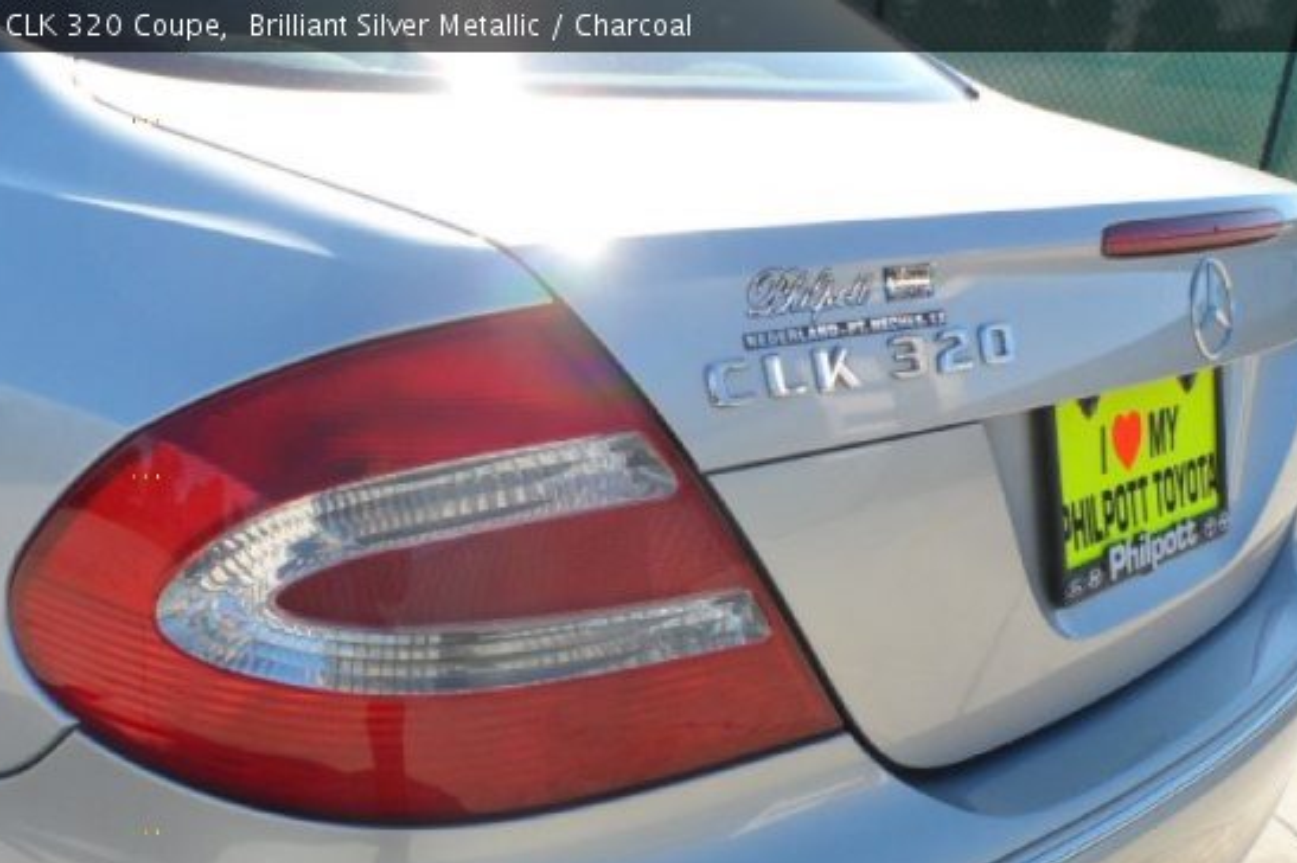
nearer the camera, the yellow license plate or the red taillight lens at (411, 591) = the red taillight lens
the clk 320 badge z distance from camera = 160 cm
